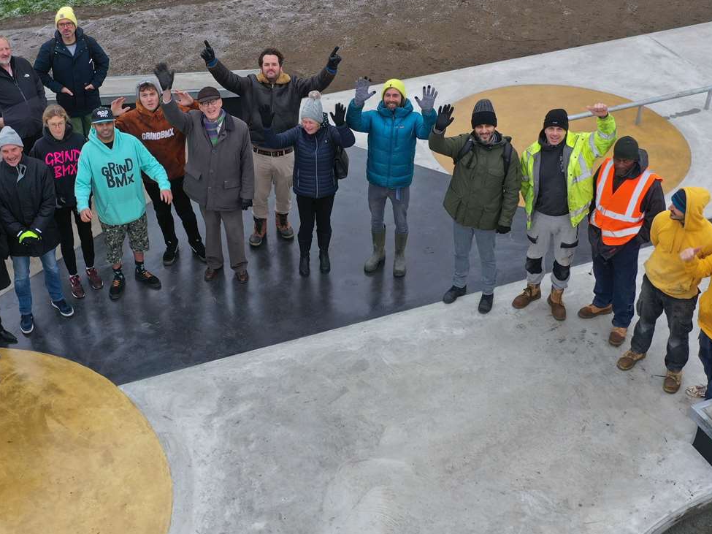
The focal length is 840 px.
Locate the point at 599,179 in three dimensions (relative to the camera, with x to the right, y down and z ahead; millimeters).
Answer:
(1758, -637, 6194)

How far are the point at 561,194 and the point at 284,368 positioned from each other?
8.05 ft

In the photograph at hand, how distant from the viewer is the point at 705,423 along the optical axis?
18.2 feet

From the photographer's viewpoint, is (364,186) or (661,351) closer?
(661,351)

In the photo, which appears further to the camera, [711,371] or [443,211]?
[443,211]

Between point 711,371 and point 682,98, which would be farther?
point 682,98

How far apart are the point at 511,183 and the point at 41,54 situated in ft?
14.7

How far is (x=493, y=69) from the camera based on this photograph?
11.0m

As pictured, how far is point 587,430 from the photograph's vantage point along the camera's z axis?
5932 mm

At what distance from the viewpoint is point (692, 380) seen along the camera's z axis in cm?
631

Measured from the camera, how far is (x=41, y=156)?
6501 millimetres

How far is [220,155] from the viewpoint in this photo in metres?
6.68

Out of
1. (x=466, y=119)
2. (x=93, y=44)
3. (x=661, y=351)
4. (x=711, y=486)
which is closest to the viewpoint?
(x=711, y=486)

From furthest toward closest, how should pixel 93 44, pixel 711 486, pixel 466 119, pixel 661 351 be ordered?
pixel 466 119 > pixel 93 44 > pixel 661 351 > pixel 711 486

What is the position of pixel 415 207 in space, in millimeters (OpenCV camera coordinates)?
(579, -585, 8355)

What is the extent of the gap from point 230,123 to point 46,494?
3058mm

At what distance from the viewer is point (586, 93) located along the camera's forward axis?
1035 centimetres

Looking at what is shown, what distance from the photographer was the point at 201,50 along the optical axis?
39.4 feet

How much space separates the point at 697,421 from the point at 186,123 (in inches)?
168

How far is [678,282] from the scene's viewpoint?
5.80m

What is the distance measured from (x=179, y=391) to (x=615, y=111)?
236 inches

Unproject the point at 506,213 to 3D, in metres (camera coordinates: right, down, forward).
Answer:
(1.13, -0.40, 6.42)

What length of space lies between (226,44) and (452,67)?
10.5 feet
